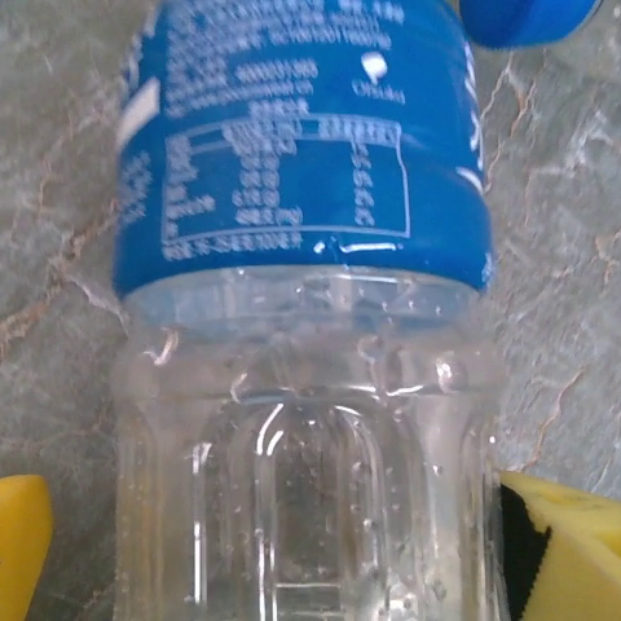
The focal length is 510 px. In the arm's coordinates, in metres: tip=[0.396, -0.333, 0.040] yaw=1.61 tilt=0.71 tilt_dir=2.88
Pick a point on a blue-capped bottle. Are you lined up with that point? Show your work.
Blue-capped bottle: pixel (307, 381)
Where the gripper would land if lowered vertically: (257, 500)
Gap right in the picture: about 0.000 m
Gap up in the picture: about 0.019 m
Picture right, in the arm's axes = (cos(yaw), sin(yaw)) = (cos(1.61), sin(1.61)) = (-0.039, 0.999)
Picture up, in the arm's axes = (-sin(yaw), cos(yaw)) = (-0.999, -0.039)
Move = gap right * picture right + gap up * picture up = 0.000 * (-0.039, 0.999) + 0.019 * (-0.999, -0.039) = (-0.019, -0.001) m
New position = tip + move = (0.396, -0.333) + (-0.019, -0.001) = (0.377, -0.334) m
Length of the move = sqrt((-0.019)^2 + (-0.001)^2) = 0.019 m
Lined up (within 0.02 m)? 0.019 < 0.02, so yes
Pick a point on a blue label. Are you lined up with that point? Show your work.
Blue label: pixel (296, 132)
Where the gripper would land if lowered vertically: (257, 500)
Gap right in the picture: about -0.002 m
Gap up in the picture: about 0.053 m
Picture right, in the arm's axes = (cos(yaw), sin(yaw)) = (cos(1.61), sin(1.61)) = (-0.039, 0.999)
Picture up, in the arm's axes = (-sin(yaw), cos(yaw)) = (-0.999, -0.039)
Move = gap right * picture right + gap up * picture up = -0.002 * (-0.039, 0.999) + 0.053 * (-0.999, -0.039) = (-0.053, -0.004) m
New position = tip + move = (0.396, -0.333) + (-0.053, -0.004) = (0.343, -0.337) m
Length of the move = sqrt((-0.053)^2 + (-0.004)^2) = 0.053 m
Lined up (within 0.02 m)? 0.053 >= 0.02, so no
